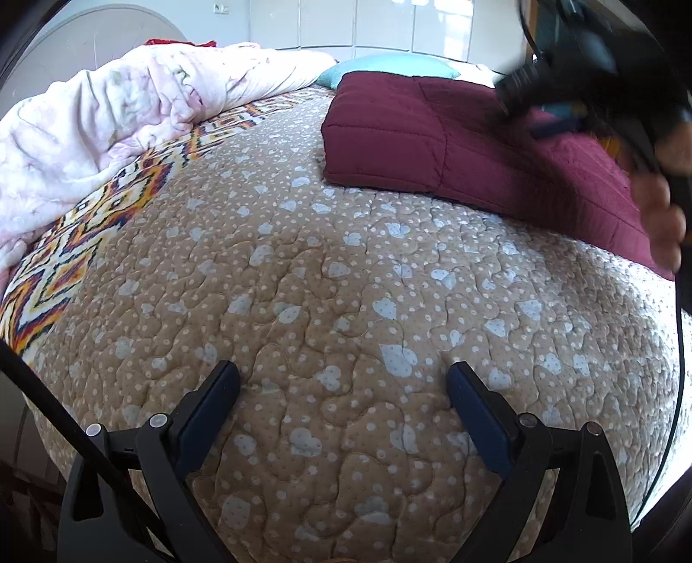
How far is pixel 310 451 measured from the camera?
8.4 centimetres

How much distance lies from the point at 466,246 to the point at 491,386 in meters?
0.10

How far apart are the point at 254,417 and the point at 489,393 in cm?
8.7

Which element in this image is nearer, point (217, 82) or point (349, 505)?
point (349, 505)

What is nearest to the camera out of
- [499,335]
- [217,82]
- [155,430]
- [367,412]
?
[155,430]

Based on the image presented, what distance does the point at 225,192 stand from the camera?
8.21 inches

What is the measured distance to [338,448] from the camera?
0.09 m

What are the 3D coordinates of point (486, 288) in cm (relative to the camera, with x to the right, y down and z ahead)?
(8.6, -0.1, 14.4)

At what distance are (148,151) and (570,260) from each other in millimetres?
649

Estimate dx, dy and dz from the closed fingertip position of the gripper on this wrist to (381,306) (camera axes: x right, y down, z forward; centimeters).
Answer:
(1.9, -2.6, 0.3)

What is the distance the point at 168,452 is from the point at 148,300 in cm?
11.0

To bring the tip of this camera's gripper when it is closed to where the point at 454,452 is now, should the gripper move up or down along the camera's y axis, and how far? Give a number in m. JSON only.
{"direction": "down", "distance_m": 0.028}

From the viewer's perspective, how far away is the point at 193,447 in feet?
0.20

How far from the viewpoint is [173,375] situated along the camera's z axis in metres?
0.10

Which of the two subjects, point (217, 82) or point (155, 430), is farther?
point (217, 82)

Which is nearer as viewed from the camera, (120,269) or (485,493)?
(485,493)

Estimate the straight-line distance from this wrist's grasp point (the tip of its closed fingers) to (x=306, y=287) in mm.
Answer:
43

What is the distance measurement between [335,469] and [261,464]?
0.03m

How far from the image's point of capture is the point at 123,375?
0.313 feet

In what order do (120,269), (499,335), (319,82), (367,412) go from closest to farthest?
(367,412), (499,335), (120,269), (319,82)

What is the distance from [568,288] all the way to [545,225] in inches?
2.74

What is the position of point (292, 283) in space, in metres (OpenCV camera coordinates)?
(-0.028, -0.004, 0.142)

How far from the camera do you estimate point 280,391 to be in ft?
0.33

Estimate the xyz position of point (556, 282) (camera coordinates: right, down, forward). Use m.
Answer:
(0.152, -0.005, 0.146)

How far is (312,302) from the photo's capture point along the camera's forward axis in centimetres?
13.4

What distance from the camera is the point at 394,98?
0.679ft

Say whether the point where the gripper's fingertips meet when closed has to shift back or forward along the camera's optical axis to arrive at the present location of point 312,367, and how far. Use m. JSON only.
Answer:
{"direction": "back", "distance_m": 0.021}
